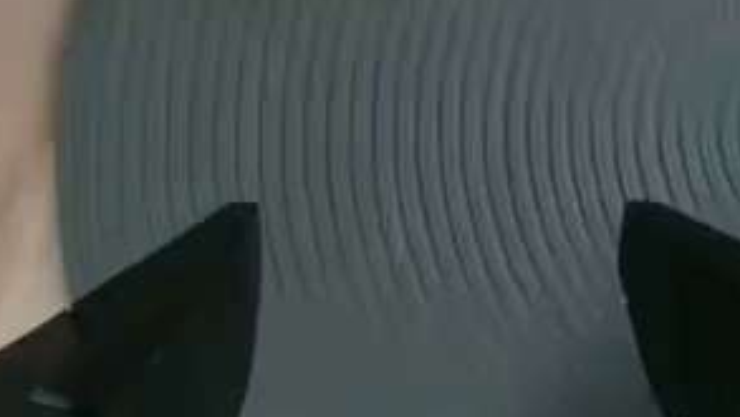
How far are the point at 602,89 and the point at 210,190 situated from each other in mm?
95

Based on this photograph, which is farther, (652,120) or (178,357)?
(652,120)

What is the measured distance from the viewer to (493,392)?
197 millimetres

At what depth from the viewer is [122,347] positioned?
69mm

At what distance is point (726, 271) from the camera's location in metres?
0.085

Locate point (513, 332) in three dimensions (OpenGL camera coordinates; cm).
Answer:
(3.4, -2.8, -19.7)

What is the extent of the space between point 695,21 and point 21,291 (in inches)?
6.71

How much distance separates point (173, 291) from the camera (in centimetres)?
8.0

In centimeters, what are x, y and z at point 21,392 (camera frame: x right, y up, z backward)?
(-2.5, -1.3, -6.1)

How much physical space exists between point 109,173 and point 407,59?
0.073m

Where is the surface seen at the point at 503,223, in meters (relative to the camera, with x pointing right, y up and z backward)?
(0.032, -0.003, -0.195)

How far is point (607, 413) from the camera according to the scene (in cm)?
19.9

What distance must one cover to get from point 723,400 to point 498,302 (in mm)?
110

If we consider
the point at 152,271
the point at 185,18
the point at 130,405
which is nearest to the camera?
the point at 130,405

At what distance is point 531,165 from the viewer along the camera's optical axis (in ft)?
0.636

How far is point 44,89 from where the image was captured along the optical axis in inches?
7.37

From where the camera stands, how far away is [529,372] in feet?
0.648

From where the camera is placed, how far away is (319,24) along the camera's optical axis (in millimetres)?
189

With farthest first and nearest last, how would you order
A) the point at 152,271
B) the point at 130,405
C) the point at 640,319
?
the point at 640,319 → the point at 152,271 → the point at 130,405

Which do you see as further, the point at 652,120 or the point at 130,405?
the point at 652,120

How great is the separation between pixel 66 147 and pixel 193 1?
44 mm

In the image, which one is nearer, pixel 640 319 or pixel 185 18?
pixel 640 319

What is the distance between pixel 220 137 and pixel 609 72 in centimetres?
9.3
